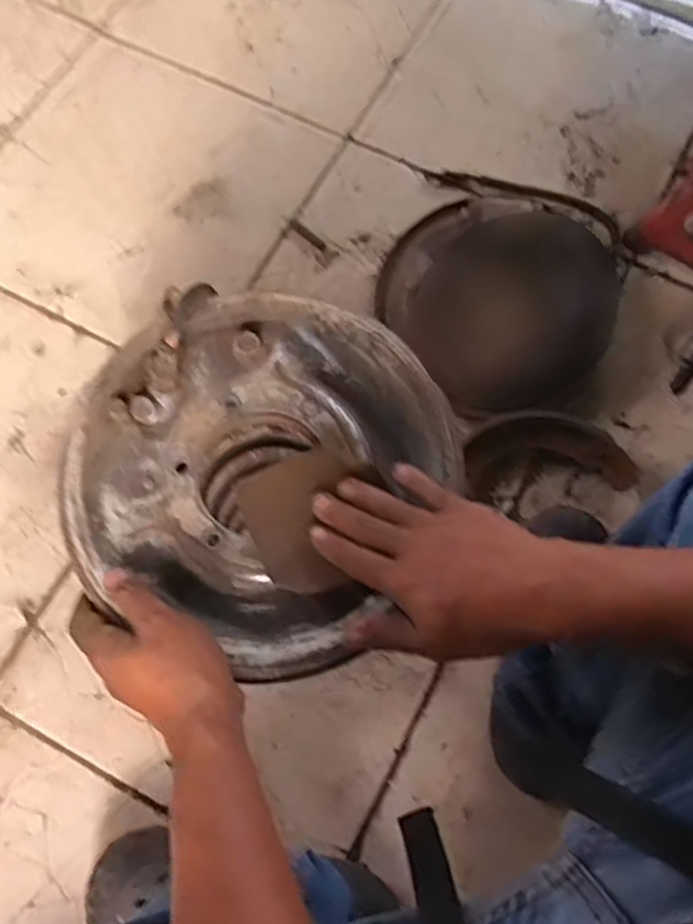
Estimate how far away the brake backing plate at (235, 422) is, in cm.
50.4
